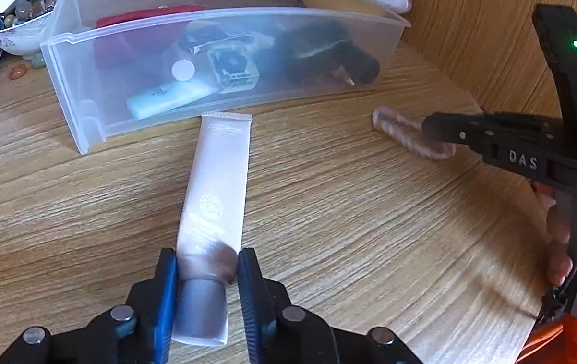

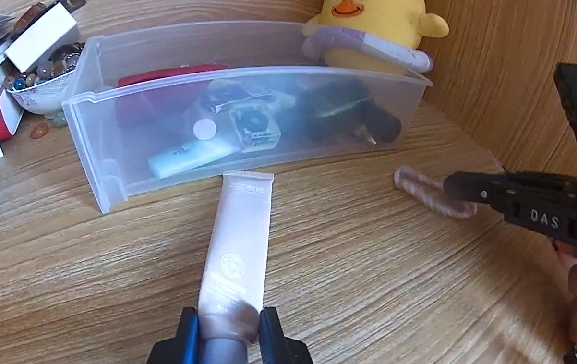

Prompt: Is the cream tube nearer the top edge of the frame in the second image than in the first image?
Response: no

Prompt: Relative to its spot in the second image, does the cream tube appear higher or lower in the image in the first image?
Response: higher

